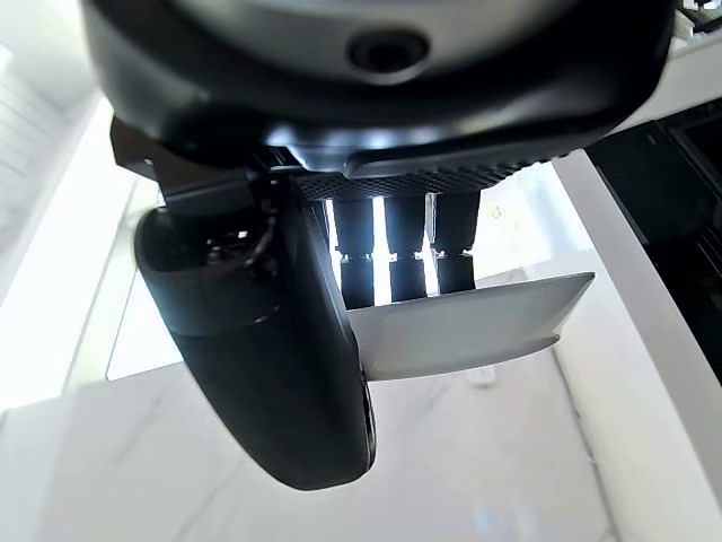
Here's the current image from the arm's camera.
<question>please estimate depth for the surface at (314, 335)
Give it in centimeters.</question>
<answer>Around 6.3 cm.</answer>
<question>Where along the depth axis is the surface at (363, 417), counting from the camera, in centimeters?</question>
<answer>Depth: 8.3 cm.</answer>
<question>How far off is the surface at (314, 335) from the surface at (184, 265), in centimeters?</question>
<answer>Straight line: 2.5 cm.</answer>
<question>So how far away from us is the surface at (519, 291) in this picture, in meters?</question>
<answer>The surface at (519, 291) sits about 0.114 m away.</answer>
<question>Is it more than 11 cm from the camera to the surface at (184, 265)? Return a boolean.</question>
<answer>False</answer>
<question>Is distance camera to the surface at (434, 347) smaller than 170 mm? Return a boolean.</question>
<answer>True</answer>
